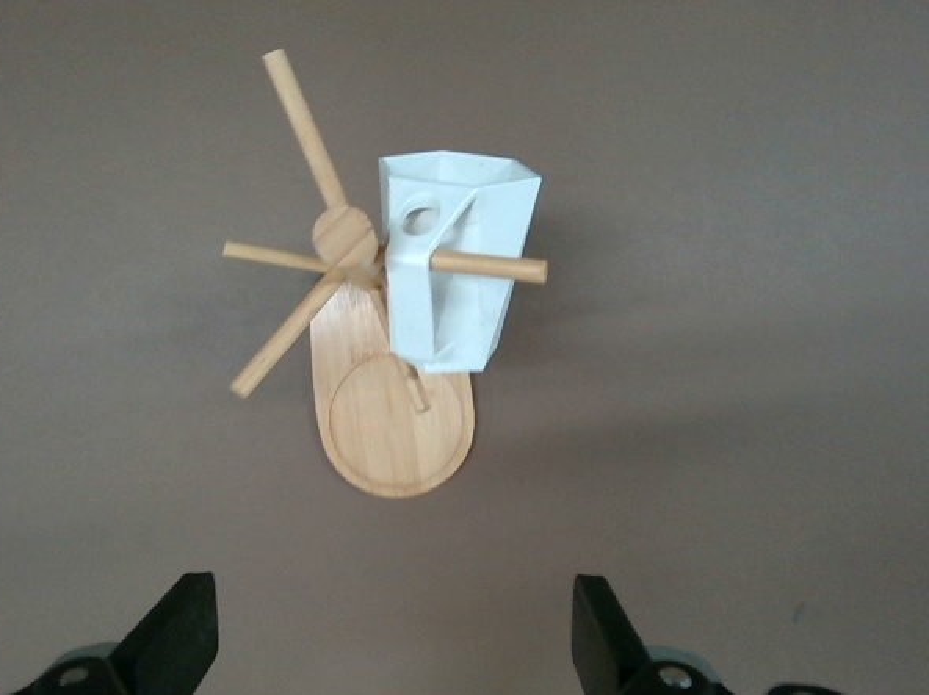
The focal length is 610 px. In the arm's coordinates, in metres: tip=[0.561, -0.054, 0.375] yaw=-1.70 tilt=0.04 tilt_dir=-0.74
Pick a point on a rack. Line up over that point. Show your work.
Rack: pixel (398, 439)
Spot straight below the gripper: (411, 431)
Gap right in the picture ≈ -0.010 m
Gap up in the picture ≈ -0.006 m
Picture right, in the arm's axes = (cos(yaw), sin(yaw)) = (cos(-1.70), sin(-1.70)) = (-0.129, -0.992)
Picture up, in the arm's axes = (-sin(yaw), cos(yaw)) = (0.992, -0.129)
Move = gap right × picture right + gap up × picture up = -0.010 × (-0.129, -0.992) + (-0.006) × (0.992, -0.129) = (-0.005, 0.011) m
Goal = tip + move = (0.561, -0.054) + (-0.005, 0.011) = (0.556, -0.043) m
Length of the move = √((-0.005)² + 0.011²) = 0.012 m
Lined up already (within 0.02 m)? 0.012 < 0.02, so yes
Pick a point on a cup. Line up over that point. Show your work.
Cup: pixel (459, 306)
Spot straight below the gripper: (411, 431)
Gap right in the picture ≈ 0.028 m
Gap up in the picture ≈ 0.091 m
Picture right, in the arm's axes = (cos(yaw), sin(yaw)) = (cos(-1.70), sin(-1.70)) = (-0.129, -0.992)
Picture up, in the arm's axes = (-sin(yaw), cos(yaw)) = (0.992, -0.129)
Move = gap right × picture right + gap up × picture up = 0.028 × (-0.129, -0.992) + 0.091 × (0.992, -0.129) = (0.087, -0.040) m
Goal = tip + move = (0.561, -0.054) + (0.087, -0.040) = (0.648, -0.094) m
Length of the move = √(0.087² + (-0.040)²) = 0.096 m
Lined up already (within 0.02 m)? 0.096 ≥ 0.02, so no
